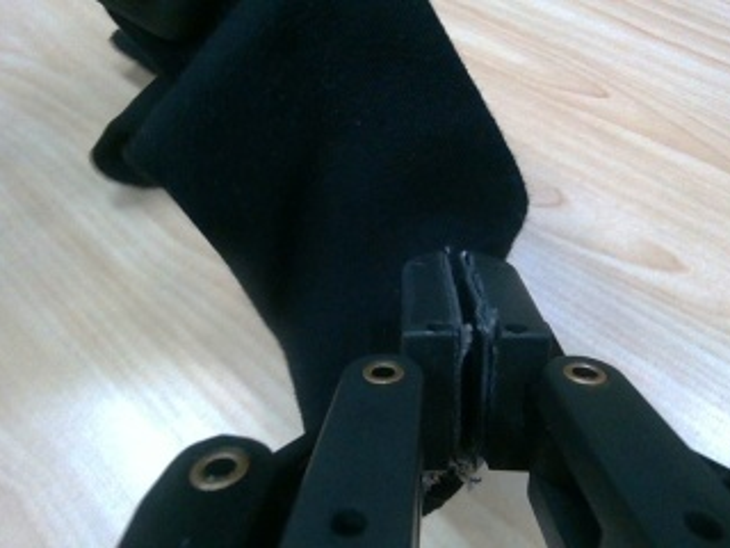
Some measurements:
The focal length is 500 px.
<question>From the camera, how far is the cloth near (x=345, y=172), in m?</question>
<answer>0.141 metres</answer>
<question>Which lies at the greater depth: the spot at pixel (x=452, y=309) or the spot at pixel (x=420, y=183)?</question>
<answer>the spot at pixel (x=420, y=183)</answer>
